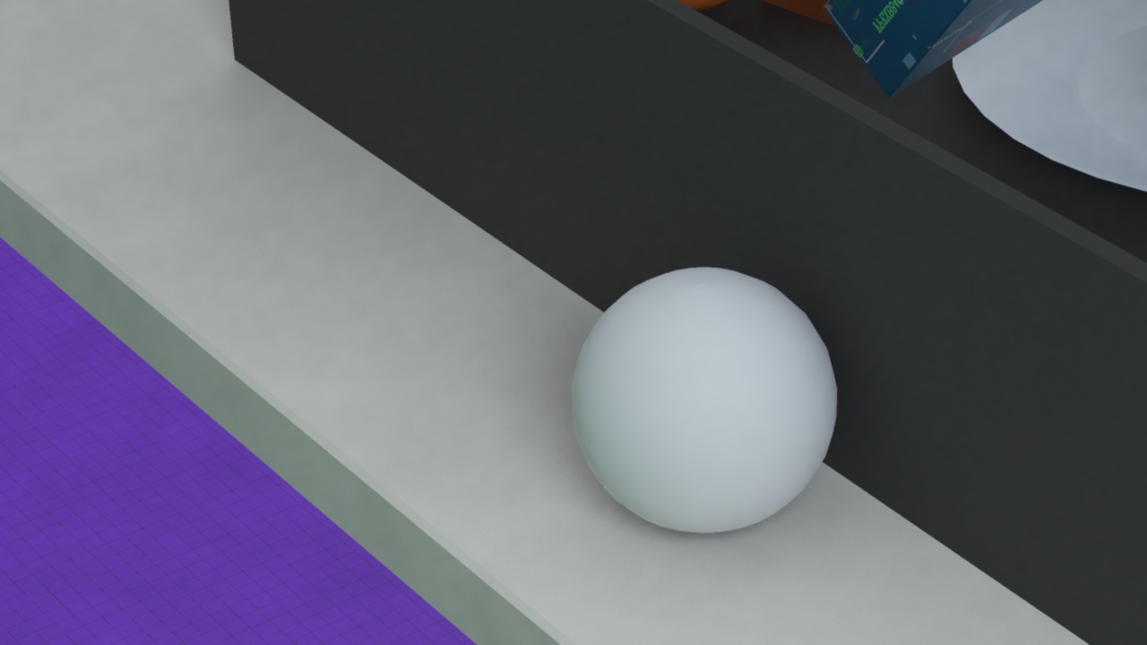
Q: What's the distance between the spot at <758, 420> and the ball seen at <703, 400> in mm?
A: 16
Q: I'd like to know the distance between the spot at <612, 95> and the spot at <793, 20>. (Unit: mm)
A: 223
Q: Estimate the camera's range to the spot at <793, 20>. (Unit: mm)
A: 1179
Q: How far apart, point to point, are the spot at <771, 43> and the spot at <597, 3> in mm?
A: 214
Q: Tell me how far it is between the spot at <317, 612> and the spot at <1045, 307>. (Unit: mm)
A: 1143
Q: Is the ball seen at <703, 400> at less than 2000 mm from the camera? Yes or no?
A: Yes
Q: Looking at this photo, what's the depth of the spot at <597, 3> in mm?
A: 960
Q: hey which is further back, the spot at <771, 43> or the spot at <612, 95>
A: spot at <771, 43>
